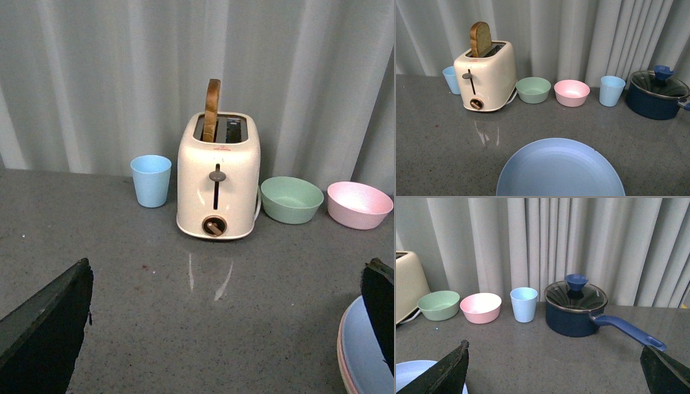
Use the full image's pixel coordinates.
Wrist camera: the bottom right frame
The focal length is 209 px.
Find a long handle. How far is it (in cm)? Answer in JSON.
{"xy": [628, 331], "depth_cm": 40.1}
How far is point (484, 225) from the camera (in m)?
0.568
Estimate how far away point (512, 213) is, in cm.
54.4
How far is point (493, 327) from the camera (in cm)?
56.4
